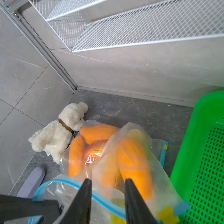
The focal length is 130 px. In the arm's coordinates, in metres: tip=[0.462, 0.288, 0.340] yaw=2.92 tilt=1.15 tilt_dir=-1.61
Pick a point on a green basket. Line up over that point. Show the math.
Green basket: pixel (209, 108)
Going straight down, the gripper lands at: (155, 206)
Error right in the image ~ 0.181 m
Error up in the image ~ 0.187 m
Image right, in the arm's axes = (cos(yaw), sin(yaw)) = (cos(2.92), sin(2.92)) = (-0.976, 0.220)
Image up, in the arm's axes = (-sin(yaw), cos(yaw)) = (-0.220, -0.976)
Move = error right * image right + error up * image up = 0.181 * (-0.976, 0.220) + 0.187 * (-0.220, -0.976) = (-0.218, -0.143) m
Target = tip + move = (0.462, 0.288) + (-0.218, -0.143) = (0.244, 0.145) m
Distance to move = sqrt((-0.218)**2 + (-0.143)**2) = 0.261 m
Lined up before moving (within 0.02 m)? 0.261 >= 0.02, so no
